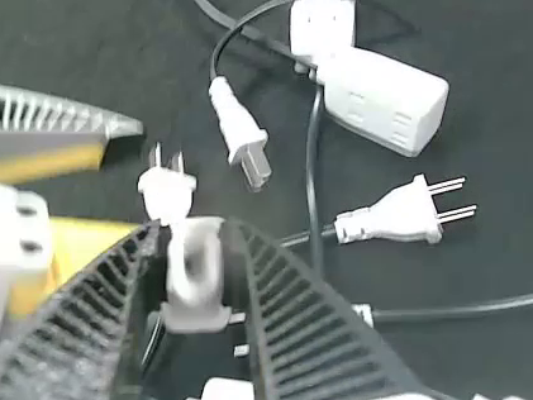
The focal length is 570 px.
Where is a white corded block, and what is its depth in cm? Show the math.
Position in the image: (389, 101)
Endpoints: (318, 74), (439, 123)
Span in the image = sqrt((439 - 318)**2 + (123 - 74)**2) = 131 px
Physical span ~ 5.7 cm
Distance from the camera = focal length * physical span / span in the image = 570 * 5.7 / 131 = 24.8 cm
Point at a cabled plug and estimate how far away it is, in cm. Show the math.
Position in the image: (167, 187)
Endpoints: (141, 176), (192, 196)
Span in the image = sqrt((192 - 141)**2 + (196 - 176)**2) = 55 px
Physical span ~ 2.4 cm
Distance from the camera = focal length * physical span / span in the image = 570 * 2.4 / 55 = 24.9 cm
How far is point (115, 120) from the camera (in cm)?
18.3
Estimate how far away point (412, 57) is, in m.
0.28
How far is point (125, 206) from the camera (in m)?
0.27
